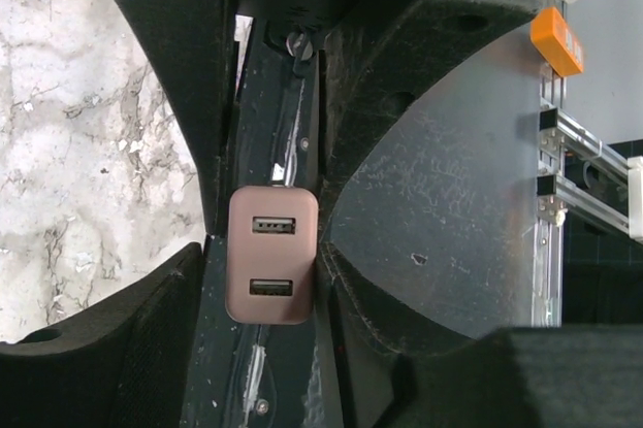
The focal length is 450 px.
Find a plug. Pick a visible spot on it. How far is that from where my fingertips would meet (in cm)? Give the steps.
Where the fingertips would meet: at (256, 252), depth ~ 14.9 cm
Plug: at (272, 211), depth ~ 12.9 cm
Forward = object depth - fingertip depth = 12.9 - 14.9 = -2.0 cm
Right of the fingertips ~ 0.6 cm
Down from the fingertips ~ -1.4 cm
Straight-line distance = sqrt(forward**2 + right**2 + down**2) = sqrt((-2.0)**2 + 0.6**2 + (-1.4)**2) = 2.5 cm
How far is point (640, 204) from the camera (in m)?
0.773
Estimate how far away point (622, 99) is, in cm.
206.5
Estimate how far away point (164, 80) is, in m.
0.104
